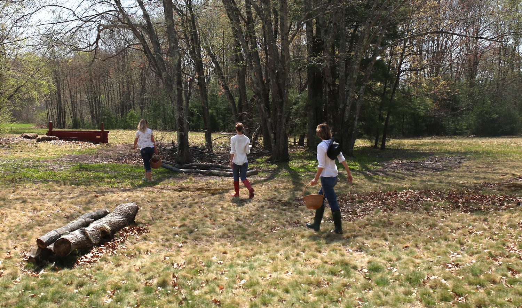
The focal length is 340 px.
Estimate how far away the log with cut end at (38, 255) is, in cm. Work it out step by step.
Edge pixels: (29, 253), (53, 253)
Actual size ≈ 34.5 cm
Size in the image = 53 - 29 = 24 px
Depth = focal length * actual size / size in the image = 340 * 34.5 / 24 = 488.8 cm
